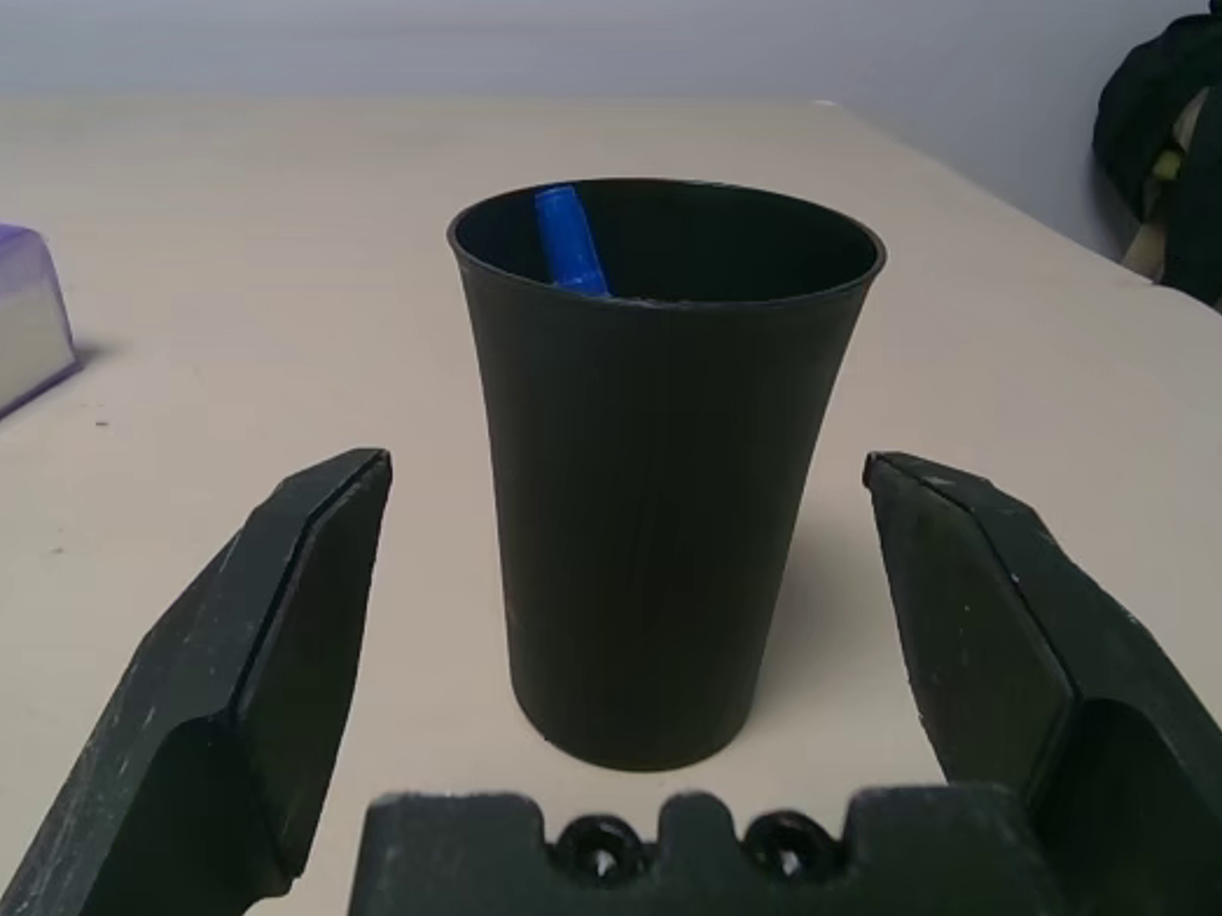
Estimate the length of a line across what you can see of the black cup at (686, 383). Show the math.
Real span ≈ 12.7 cm
Opposite edges: (657, 180), (736, 731)
Span in the image = √((736 − 657)² + (731 − 180)²) = 557 px
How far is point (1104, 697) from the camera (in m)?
0.076
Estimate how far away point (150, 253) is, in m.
0.532
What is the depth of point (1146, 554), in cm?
27.5
